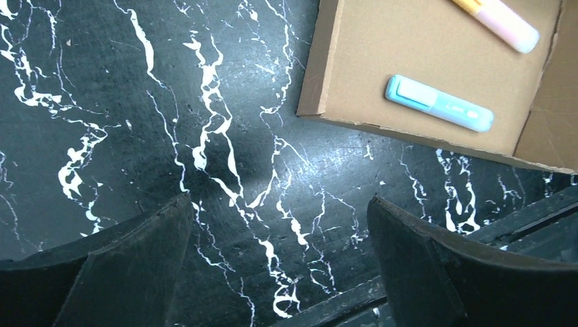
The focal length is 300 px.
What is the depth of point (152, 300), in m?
0.10
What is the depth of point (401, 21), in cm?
27.5
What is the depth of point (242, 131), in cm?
26.3
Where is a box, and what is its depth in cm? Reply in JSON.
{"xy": [416, 39], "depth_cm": 28.0}
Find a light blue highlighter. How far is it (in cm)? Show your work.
Location: (408, 92)
Edge pixels: (435, 116), (443, 93)
Size in pixels = √((443 − 435)² + (116 − 93)²) = 24 px
Actual size ≈ 2.2 cm
Depth = focal length × actual size ÷ size in pixels = 300 × 2.2 ÷ 24 = 27.5 cm
